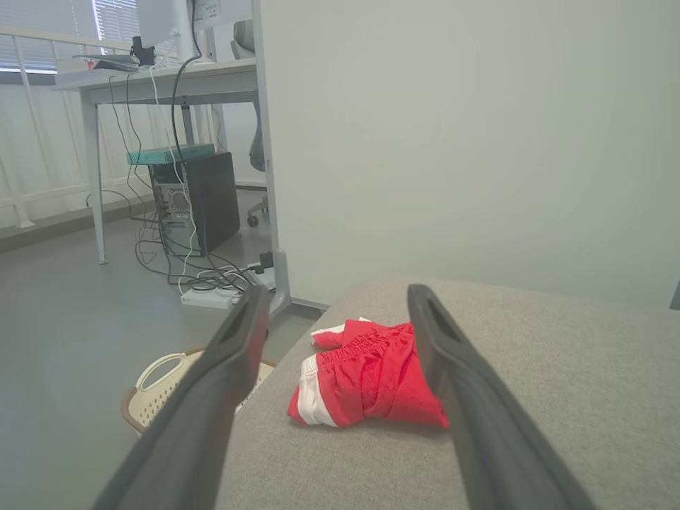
What distance separates the spot at pixel (115, 143) from the camera? No need to be exact. Don't use digits.
two hundred seven centimetres
Out of the spot at pixel (519, 189) and the spot at pixel (261, 319), which is closer in?
the spot at pixel (261, 319)
Hey, which is nearer the camera, the spot at pixel (418, 154) or the spot at pixel (541, 302)?
the spot at pixel (541, 302)
Measure the spot at pixel (86, 194) to the spot at pixel (418, 154), straight line. No need to be exact. Don't use digits.
two hundred forty-two centimetres
Quick one: depth of the spot at pixel (146, 298)? No need to be exact. Don't use digits.
one hundred thirty-five centimetres
What's the range from the camera to the spot at pixel (86, 194)? No need to be exact. Don't use digits.
two hundred thirty-two centimetres
